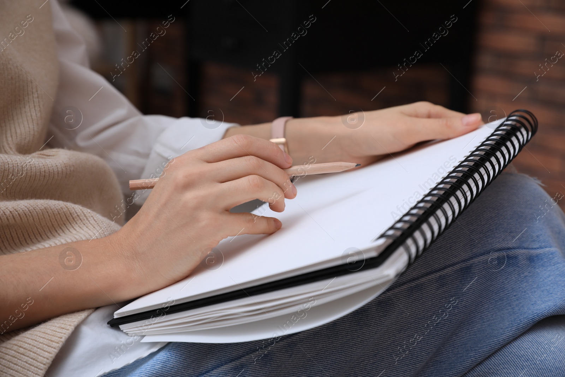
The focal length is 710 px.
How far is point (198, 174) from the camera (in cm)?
51.0
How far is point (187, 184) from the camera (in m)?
0.51
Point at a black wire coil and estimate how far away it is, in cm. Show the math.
Location: (460, 186)
Edge pixels: (384, 256), (533, 115)
Apparent span = √((533 - 384)² + (256 - 115)²) = 205 px
Actual span ≈ 14.5 cm
Distance from the camera = focal length × actual span / apparent span = 710 × 14.5 / 205 = 50.2 cm
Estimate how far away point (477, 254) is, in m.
0.57
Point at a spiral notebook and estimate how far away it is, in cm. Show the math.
Location: (328, 242)
Edge pixels: (142, 341), (535, 130)
Apparent span = √((535 - 142)² + (341 - 130)²) = 446 px
Actual span ≈ 30.2 cm
Distance from the camera = focal length × actual span / apparent span = 710 × 30.2 / 446 = 48.1 cm
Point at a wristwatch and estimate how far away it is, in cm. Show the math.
Location: (279, 132)
Edge pixels: (279, 117), (281, 148)
Apparent span = √((281 - 279)² + (148 - 117)²) = 31 px
Actual span ≈ 3.1 cm
Distance from the camera = focal length × actual span / apparent span = 710 × 3.1 / 31 = 71.0 cm
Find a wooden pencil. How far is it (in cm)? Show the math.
Location: (289, 170)
Edge pixels: (129, 184), (360, 164)
Apparent span = √((360 - 129)² + (184 - 164)²) = 232 px
Actual span ≈ 17.7 cm
Distance from the camera = focal length × actual span / apparent span = 710 × 17.7 / 232 = 54.2 cm
